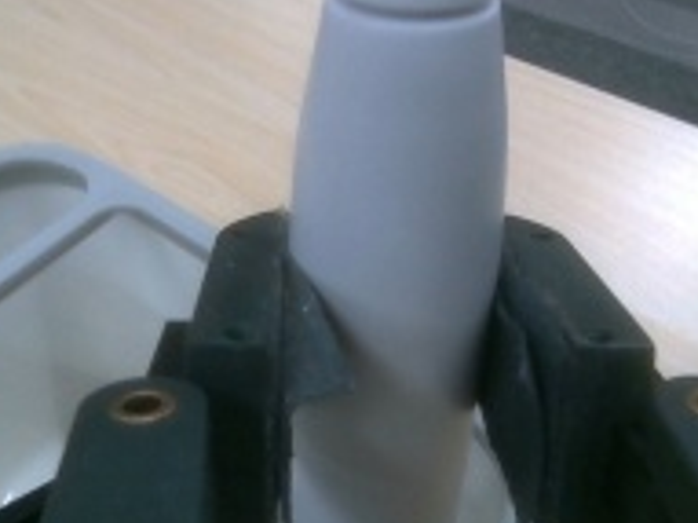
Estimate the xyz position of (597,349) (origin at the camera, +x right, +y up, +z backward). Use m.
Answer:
(0.023, -0.008, -0.074)

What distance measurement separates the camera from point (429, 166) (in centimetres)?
8.2

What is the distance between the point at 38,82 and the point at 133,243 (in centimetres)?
24.9

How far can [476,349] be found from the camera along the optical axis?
93 mm

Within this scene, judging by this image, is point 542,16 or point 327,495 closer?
point 327,495

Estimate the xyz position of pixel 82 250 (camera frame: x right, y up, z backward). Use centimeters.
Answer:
(-6.0, 0.3, -17.6)

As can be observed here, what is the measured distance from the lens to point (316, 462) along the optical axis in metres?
0.096

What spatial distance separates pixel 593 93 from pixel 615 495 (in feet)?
1.100

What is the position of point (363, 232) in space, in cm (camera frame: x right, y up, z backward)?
(0.1, 0.3, -8.5)

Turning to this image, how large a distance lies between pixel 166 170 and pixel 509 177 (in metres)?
0.150

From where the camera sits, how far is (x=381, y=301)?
8.7 centimetres

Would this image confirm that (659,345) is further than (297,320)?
Yes

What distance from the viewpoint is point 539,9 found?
148.8 centimetres

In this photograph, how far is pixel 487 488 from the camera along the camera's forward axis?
121 mm

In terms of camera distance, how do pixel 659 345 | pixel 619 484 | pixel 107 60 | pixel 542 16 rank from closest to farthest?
pixel 619 484
pixel 659 345
pixel 107 60
pixel 542 16

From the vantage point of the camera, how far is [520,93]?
0.383m

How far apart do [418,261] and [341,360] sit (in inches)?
0.53

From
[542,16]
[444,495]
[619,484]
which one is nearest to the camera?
[619,484]

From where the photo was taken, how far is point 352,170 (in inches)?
3.27

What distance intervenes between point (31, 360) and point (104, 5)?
12.47 inches

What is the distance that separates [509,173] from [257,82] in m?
0.133

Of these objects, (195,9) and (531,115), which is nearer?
(531,115)

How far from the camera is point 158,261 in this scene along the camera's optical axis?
18.6 centimetres
